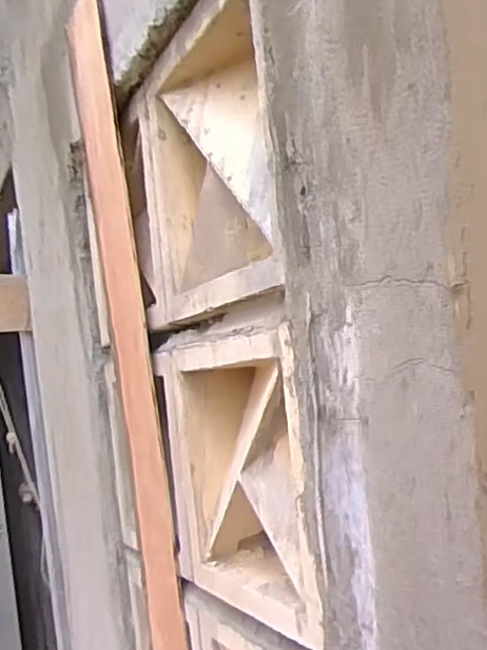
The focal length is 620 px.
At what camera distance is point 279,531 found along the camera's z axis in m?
0.397

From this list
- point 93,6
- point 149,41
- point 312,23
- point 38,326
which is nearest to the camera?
point 312,23

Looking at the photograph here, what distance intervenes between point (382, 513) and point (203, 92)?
0.343 metres

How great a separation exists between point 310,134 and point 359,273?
0.258ft

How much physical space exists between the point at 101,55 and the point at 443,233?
424 millimetres

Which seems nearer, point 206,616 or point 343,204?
point 343,204

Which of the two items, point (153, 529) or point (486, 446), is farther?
point (153, 529)

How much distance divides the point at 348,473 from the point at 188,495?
0.251 m

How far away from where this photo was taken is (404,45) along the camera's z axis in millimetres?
260

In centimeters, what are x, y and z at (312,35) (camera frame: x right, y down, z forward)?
(3.5, -13.6, 31.6)

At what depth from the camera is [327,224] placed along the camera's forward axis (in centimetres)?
31.4

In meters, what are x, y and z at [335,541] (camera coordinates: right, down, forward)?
(0.049, 0.115, 0.314)

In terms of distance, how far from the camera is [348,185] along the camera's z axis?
298 millimetres

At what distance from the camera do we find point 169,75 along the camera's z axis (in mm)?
507

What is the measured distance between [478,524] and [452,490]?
0.058 ft

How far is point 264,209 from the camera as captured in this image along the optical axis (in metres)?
0.400

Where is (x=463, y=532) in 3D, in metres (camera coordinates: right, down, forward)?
(0.089, 0.084, 0.236)

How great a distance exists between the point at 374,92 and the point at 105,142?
0.354 m

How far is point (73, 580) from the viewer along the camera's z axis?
3.003ft

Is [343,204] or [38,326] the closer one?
[343,204]

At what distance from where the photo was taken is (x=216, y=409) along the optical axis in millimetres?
518

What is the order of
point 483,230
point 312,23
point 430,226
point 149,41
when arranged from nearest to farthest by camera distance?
point 483,230, point 430,226, point 312,23, point 149,41

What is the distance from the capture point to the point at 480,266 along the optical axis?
224 millimetres
